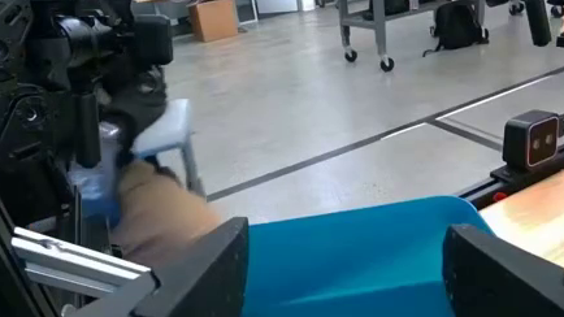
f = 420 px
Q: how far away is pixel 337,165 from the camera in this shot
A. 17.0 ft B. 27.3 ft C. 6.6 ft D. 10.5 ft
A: C
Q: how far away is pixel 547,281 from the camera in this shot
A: 0.2 ft.
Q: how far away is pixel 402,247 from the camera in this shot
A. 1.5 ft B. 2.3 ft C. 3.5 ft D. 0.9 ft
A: D
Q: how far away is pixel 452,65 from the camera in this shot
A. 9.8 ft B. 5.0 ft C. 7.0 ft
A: A
